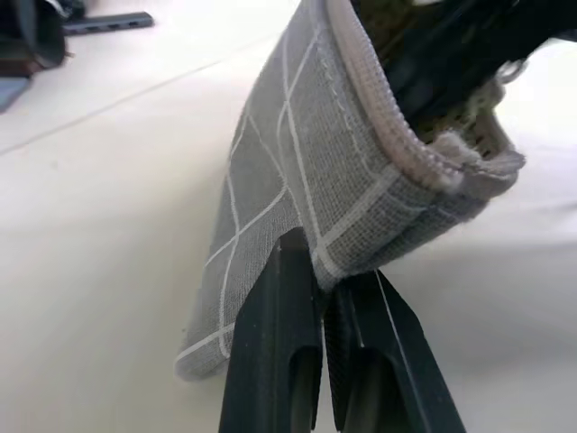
Prompt: From where the camera stands, is the surface at 217,309 or the surface at 411,330 closer?
Response: surface at 411,330

Prompt: Can you estimate how far the surface at 546,240 is from the surface at 242,343, in cm? No need to be exact.
Response: 23

Prompt: How far apart, point to point, are the surface at 321,156 and the surface at 366,48, in cm? No need to be exact.
Response: 2

Prompt: Who's farther from the camera here, the surface at 321,156 or the surface at 546,240?
Response: surface at 546,240

